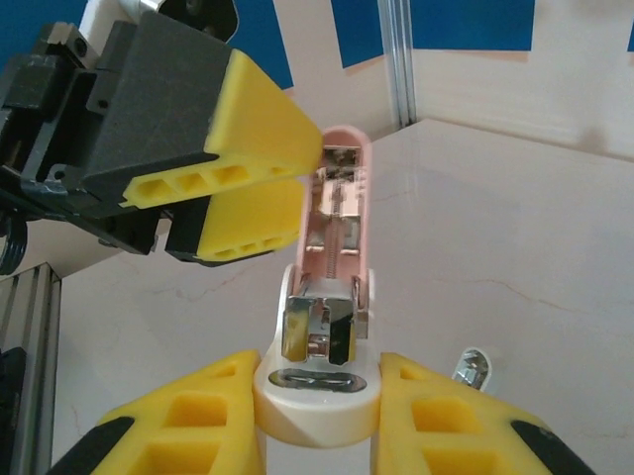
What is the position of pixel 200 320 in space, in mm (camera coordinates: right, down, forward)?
(-123, 89, 419)

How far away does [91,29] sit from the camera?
0.497 ft

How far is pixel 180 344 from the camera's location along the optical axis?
395 mm

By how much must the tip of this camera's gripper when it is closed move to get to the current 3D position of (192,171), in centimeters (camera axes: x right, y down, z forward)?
(-3.6, -5.2, 1.5)

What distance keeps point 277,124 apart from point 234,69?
19 millimetres

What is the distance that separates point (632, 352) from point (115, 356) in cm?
45.8

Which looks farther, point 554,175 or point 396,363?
point 554,175

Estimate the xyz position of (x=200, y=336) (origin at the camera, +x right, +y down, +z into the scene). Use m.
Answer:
(-0.117, 0.102, 0.398)

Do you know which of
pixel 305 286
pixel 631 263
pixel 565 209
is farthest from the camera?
pixel 565 209

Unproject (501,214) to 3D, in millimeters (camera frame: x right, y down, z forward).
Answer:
(223, -28, 462)

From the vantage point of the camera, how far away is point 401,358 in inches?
3.32

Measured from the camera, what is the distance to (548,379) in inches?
11.09

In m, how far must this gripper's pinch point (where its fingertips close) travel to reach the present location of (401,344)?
0.260

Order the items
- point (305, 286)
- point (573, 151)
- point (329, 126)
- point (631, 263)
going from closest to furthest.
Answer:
point (305, 286) → point (631, 263) → point (573, 151) → point (329, 126)

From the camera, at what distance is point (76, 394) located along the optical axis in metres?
0.367

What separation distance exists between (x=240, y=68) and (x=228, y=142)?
0.023 metres

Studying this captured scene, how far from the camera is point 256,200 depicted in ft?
0.597

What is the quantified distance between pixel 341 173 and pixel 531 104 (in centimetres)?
61.5

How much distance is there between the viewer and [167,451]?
55 millimetres

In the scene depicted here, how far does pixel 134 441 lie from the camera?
0.185 ft

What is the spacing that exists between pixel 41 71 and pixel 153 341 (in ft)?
1.121

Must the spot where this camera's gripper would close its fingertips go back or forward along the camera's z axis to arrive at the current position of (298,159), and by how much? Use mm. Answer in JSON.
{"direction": "forward", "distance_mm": 25}

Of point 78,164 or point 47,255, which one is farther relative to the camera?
point 47,255

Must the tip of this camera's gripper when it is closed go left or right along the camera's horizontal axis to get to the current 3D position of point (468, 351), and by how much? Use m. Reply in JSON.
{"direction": "right", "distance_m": 0.093}

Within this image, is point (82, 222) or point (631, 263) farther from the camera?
point (631, 263)

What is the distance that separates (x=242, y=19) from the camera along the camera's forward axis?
61.3cm

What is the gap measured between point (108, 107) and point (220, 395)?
8.7cm
